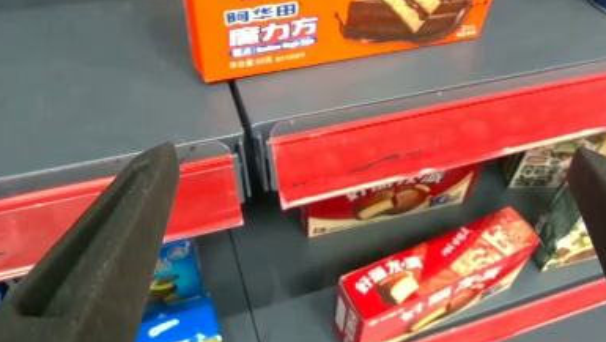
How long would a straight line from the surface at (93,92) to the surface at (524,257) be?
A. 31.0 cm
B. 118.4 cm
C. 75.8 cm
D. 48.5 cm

D. 48.5 cm

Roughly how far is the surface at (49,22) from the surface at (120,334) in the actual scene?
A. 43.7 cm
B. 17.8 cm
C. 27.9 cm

C. 27.9 cm

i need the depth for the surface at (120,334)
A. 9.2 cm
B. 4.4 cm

A. 9.2 cm

